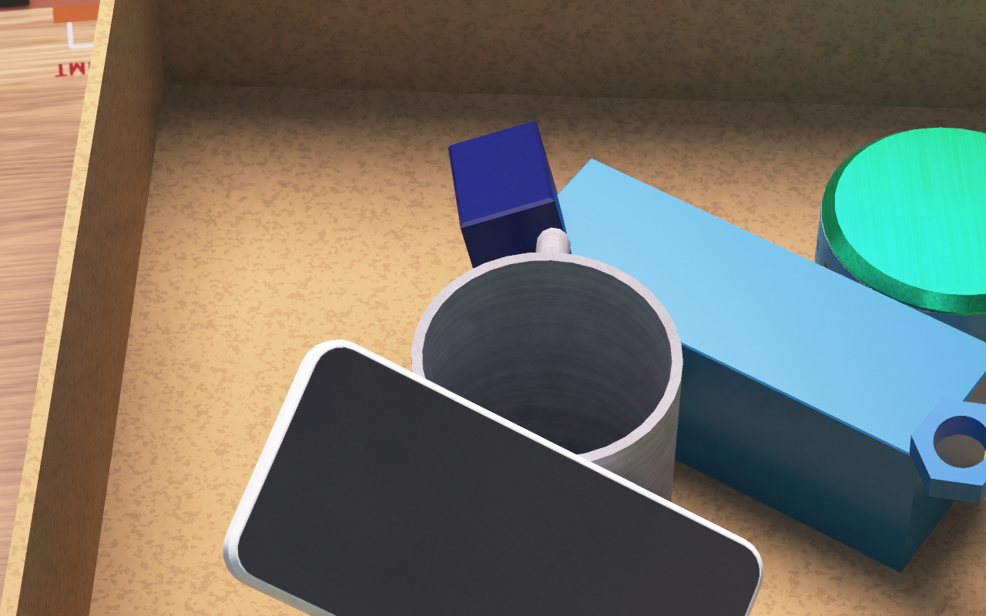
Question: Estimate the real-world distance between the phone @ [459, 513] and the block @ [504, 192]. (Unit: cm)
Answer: 16.6

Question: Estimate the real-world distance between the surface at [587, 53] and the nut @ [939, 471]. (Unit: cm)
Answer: 24.9

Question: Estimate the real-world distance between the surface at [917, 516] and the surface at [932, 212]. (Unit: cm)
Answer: 11.8

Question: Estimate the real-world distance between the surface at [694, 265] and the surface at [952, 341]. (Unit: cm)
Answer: 8.3

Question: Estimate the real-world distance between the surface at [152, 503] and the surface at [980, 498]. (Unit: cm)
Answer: 25.5

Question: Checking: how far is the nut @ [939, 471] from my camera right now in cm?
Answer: 96.5

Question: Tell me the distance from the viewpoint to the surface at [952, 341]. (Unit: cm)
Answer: 101.5

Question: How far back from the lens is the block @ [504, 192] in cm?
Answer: 101.0

